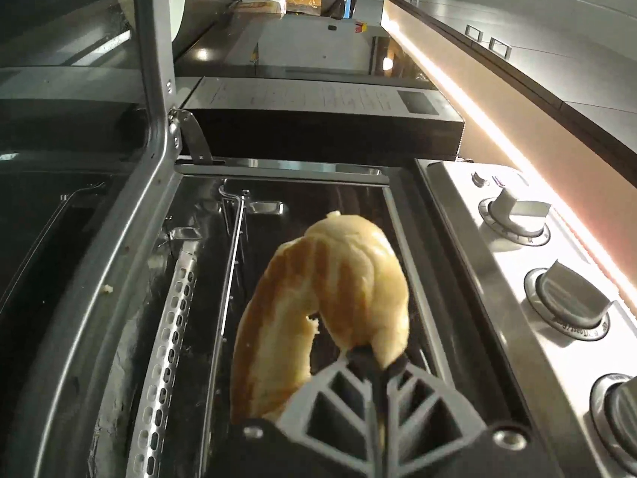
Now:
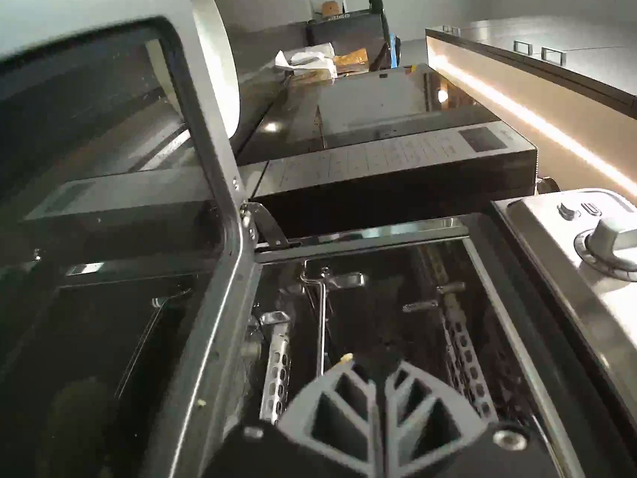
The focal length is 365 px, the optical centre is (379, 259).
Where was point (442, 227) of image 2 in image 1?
[365, 173]
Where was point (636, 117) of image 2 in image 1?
[558, 120]
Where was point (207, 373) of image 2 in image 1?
[116, 263]
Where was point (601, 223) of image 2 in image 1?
[504, 192]
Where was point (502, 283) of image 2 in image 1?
[411, 231]
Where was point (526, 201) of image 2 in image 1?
[445, 164]
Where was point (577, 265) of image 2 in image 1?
[479, 225]
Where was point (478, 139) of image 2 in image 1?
[414, 101]
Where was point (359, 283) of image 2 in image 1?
[277, 212]
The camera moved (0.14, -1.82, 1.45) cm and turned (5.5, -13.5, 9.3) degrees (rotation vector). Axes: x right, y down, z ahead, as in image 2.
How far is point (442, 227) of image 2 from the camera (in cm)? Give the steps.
In image 1: (365, 173)
Lens distortion: small
Without the rotation = (365, 173) rotated by (-5.5, 13.5, -9.3) degrees = (440, 205)
Parallax in y = 205 - 227 = -22 px
Pixels from centre = 205 - 259 = -54 px
Depth = (focal length × move down - pixels from centre × move ahead) / parallax = (365 × (-1.82) - (-54) × 1.45) / (-22) = (-664.3 - (-78.3)) / (-22) = -586 / (-22) = 26.6 cm
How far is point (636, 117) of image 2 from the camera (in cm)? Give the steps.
In image 1: (558, 120)
Lens distortion: too large to triangulate
Estimated depth ≈ 55.7 cm
